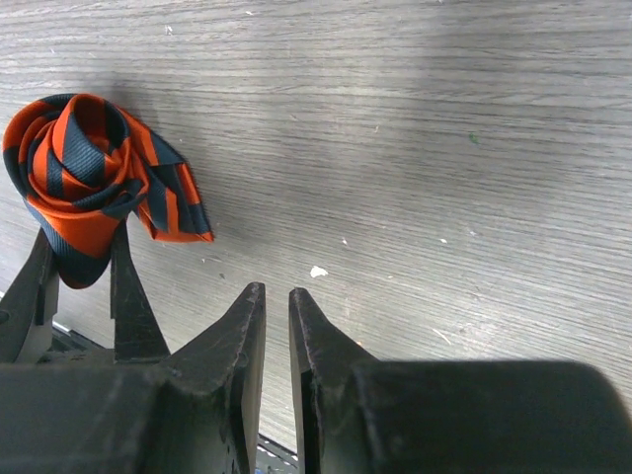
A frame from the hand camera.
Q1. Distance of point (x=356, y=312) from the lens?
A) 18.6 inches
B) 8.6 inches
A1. B

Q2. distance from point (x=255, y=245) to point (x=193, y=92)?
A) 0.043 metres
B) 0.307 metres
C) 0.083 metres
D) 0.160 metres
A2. C

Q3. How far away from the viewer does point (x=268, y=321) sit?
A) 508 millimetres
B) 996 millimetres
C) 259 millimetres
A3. C

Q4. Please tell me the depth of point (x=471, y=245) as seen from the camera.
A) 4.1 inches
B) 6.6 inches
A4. B

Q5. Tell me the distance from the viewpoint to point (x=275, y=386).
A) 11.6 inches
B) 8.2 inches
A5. A

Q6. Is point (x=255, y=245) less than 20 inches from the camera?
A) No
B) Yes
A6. B

